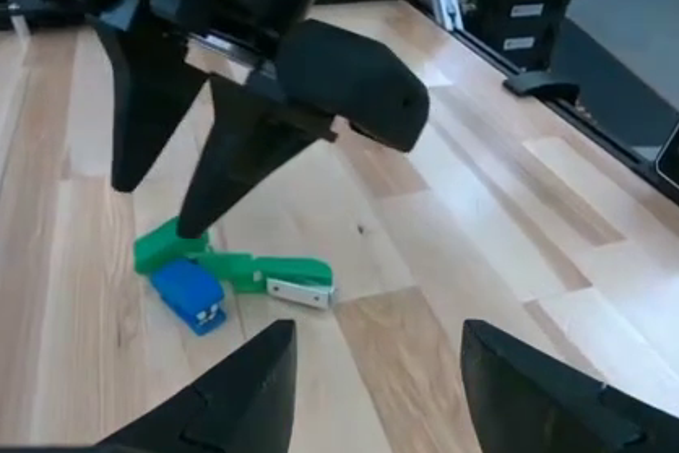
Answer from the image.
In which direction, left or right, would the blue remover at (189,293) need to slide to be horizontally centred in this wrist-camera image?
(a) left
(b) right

(b)

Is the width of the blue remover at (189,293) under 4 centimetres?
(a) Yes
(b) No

(a)

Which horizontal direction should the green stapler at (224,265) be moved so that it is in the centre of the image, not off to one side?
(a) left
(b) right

(b)

